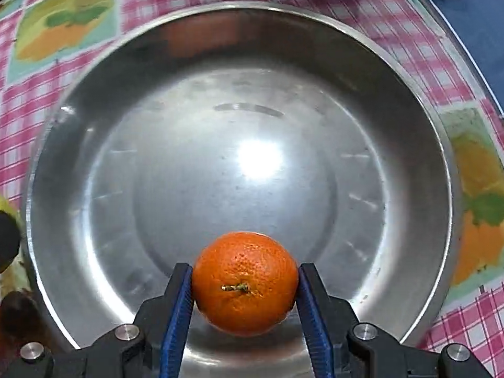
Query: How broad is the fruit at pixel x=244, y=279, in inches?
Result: 1.5 in
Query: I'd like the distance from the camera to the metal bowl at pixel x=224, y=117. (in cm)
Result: 19.3 cm
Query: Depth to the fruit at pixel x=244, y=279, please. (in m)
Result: 0.102 m
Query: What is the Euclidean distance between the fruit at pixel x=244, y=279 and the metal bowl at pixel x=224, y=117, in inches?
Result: 4.6 in
